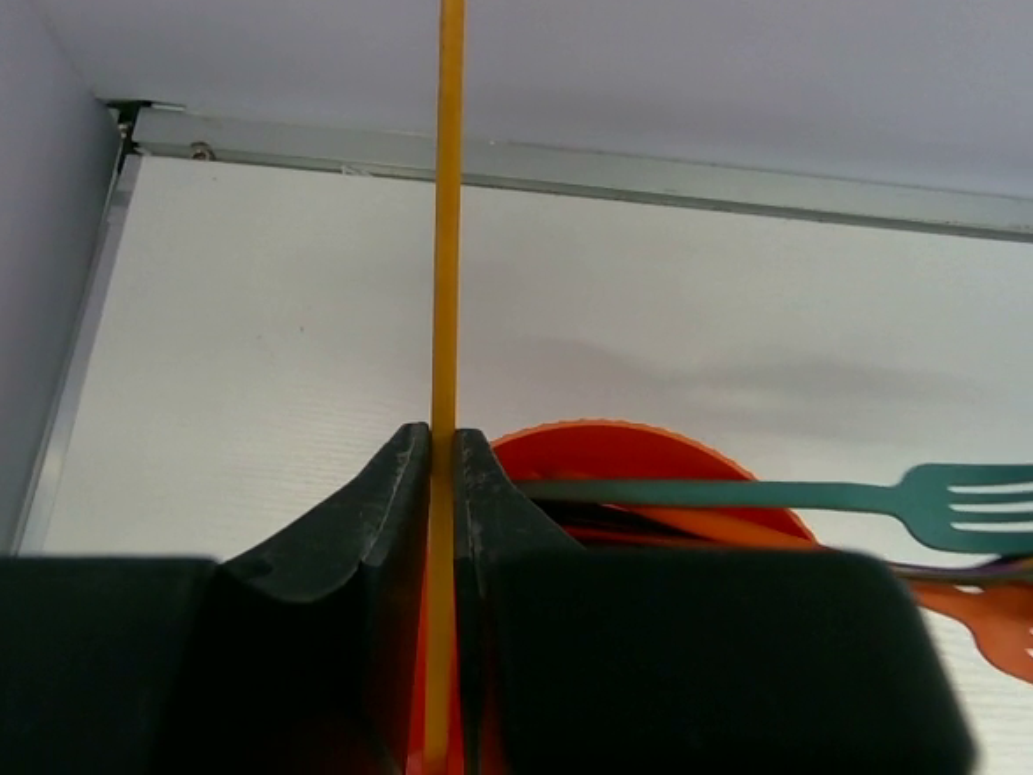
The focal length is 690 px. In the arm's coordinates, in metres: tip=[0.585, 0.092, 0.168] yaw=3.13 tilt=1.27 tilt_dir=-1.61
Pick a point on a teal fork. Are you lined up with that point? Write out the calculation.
Teal fork: at (956, 507)
Going straight down, the gripper lands at: (426, 535)
Offset right in the picture ≈ 0.140 m
Offset up in the picture ≈ -0.006 m (measured parallel to the ground, though from here the point appears above the landing spot)
Picture right, in the arm's axes = (cos(yaw), sin(yaw)) = (cos(3.13), sin(3.13)) = (-1.000, 0.012)
Picture up, in the arm's axes = (-sin(yaw), cos(yaw)) = (-0.012, -1.000)
Move = offset right × picture right + offset up × picture up = 0.140 × (-1.000, 0.012) + (-0.006) × (-0.012, -1.000) = (-0.140, 0.008) m
Target = tip + move = (0.585, 0.092) + (-0.140, 0.008) = (0.445, 0.100) m
Length of the move = √((-0.140)² + 0.008²) = 0.140 m
Lined up (within 0.02 m)? 0.140 ≥ 0.02, so no
